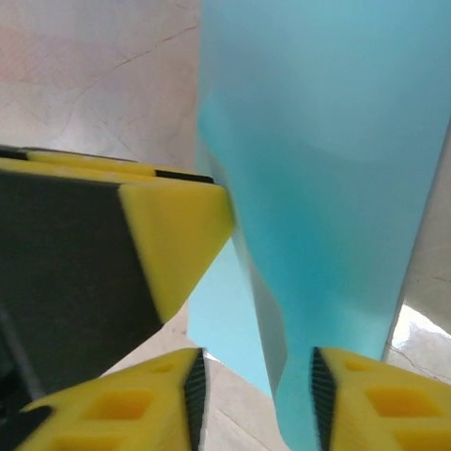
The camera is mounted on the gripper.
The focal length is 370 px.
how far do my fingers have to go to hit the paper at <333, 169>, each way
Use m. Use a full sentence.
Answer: In the end effector's own frame, reaching the paper at <333, 169> takes a move of 0.023 m right, 0.038 m up and 0.044 m forward.
